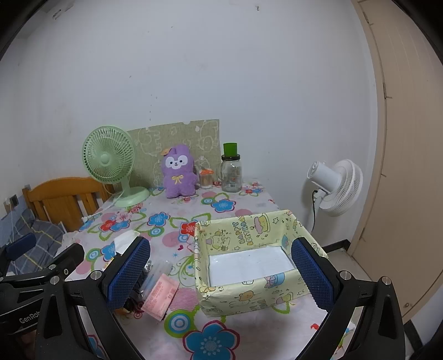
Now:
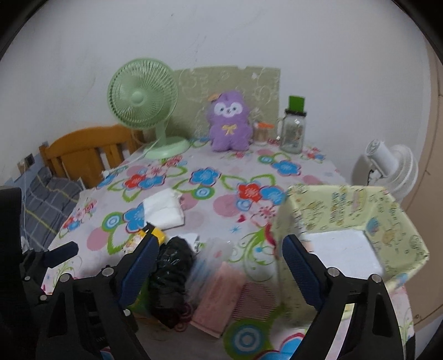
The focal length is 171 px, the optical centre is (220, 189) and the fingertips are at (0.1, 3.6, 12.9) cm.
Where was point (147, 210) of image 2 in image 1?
[117, 246]
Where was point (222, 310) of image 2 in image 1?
[161, 302]
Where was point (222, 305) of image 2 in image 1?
[161, 299]
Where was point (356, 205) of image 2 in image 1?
[261, 228]
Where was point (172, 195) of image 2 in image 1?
[133, 234]
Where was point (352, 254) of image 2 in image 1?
[265, 264]
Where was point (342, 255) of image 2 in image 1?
[255, 266]
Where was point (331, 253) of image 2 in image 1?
[245, 266]
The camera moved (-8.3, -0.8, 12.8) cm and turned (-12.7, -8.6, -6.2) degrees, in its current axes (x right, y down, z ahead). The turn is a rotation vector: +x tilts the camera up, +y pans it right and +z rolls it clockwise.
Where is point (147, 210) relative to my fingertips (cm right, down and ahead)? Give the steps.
Same point in image 1: (117, 246)
Lens distortion: too large to triangulate
Estimated depth ≈ 29.3 cm
Right of the camera ≈ -13.3 cm
Down from the camera ≈ 3.9 cm
Offset = (right, down, depth) − fingertips = (-13.3, 3.9, 29.3) − (0.1, 3.6, 12.9) = (-13.4, 0.3, 16.4) cm
Is that point where the fingertips would close? no
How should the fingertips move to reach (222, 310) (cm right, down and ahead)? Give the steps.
Same point in image 1: (161, 302)
Lens distortion: too large to triangulate
Estimated depth ≈ 15.7 cm
Right of the camera ≈ 0.3 cm
Down from the camera ≈ 13.6 cm
Offset = (right, down, depth) − fingertips = (0.3, 13.6, 15.7) − (0.1, 3.6, 12.9) = (0.2, 10.0, 2.8) cm
Is that point where the fingertips would close? no
